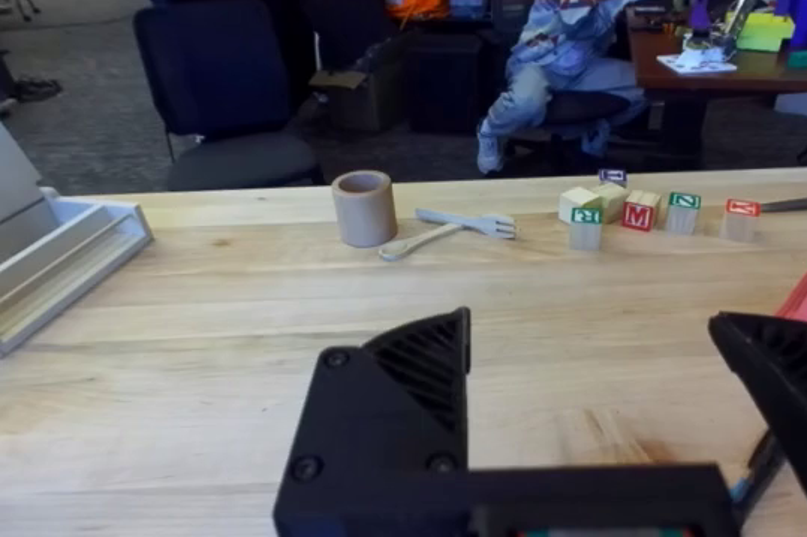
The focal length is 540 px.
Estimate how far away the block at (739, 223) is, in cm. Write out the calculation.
Physical size ≈ 3.8 cm
Endpoints: (737, 239), (744, 201)
Apparent size = √((744 − 737)² + (239 − 201)²) = 39 px
Depth = focal length × physical size / apparent size = 540 × 3.8 / 39 = 52.6 cm
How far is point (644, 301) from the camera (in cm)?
46.9
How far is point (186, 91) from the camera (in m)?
1.976
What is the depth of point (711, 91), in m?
1.398
